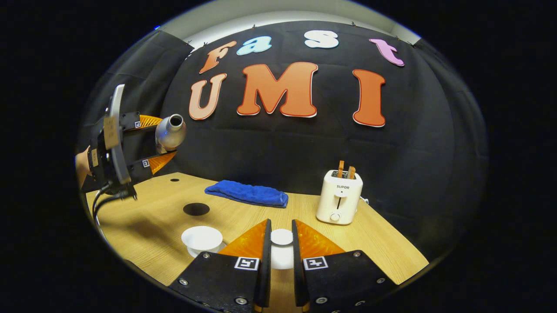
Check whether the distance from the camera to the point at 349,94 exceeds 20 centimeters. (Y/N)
Y

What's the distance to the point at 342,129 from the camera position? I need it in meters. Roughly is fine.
0.50 meters

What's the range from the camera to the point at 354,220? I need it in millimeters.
391 millimeters

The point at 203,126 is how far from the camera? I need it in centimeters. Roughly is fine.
66 centimeters

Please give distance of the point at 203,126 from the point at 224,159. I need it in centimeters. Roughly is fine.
24 centimeters

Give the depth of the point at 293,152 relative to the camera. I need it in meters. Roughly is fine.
0.58 meters

